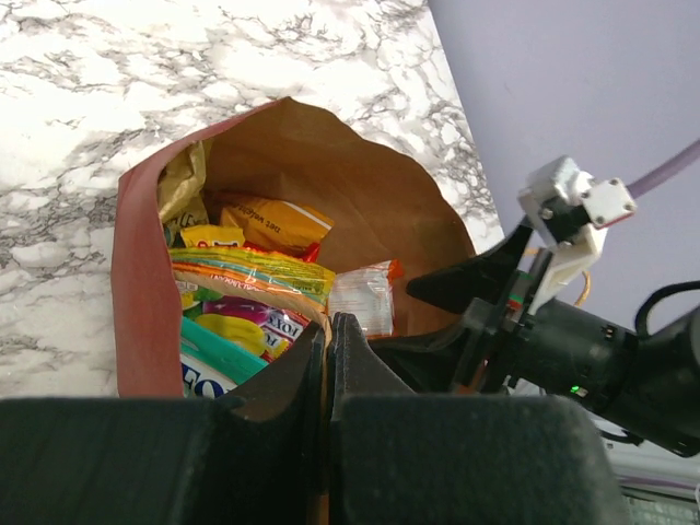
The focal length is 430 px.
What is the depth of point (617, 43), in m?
0.654
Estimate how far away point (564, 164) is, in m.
0.219
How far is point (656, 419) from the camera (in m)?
0.223
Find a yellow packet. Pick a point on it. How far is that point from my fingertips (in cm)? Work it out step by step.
Where the fingertips would meet: pixel (333, 321), depth ≈ 14.9 cm
Yellow packet: pixel (208, 235), depth ≈ 33.1 cm
Forward = object depth − fingertip depth = 33.1 − 14.9 = 18.2 cm
Right of the fingertips ≈ -10.6 cm
Down from the fingertips ≈ -4.4 cm
Straight-line distance = √(forward² + right² + down²) = √(18.2² + (-10.6)² + (-4.4)²) = 21.5 cm
